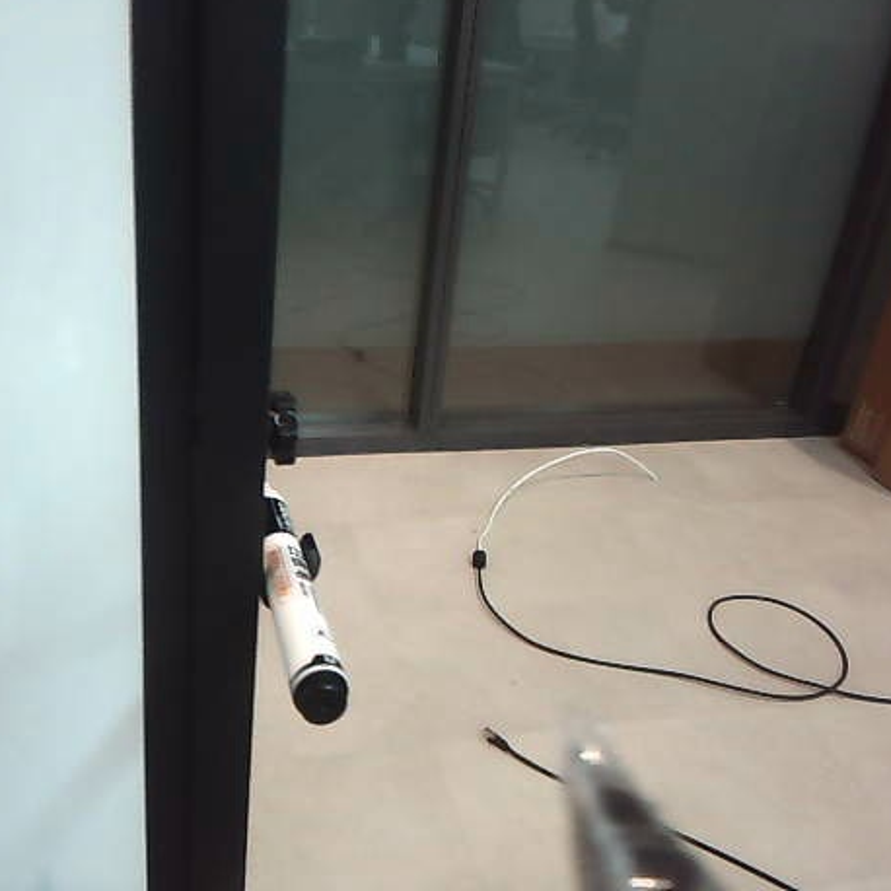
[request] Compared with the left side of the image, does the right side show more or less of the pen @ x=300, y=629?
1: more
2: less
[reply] 2
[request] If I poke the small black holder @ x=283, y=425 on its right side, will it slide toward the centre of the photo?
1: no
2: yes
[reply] 1
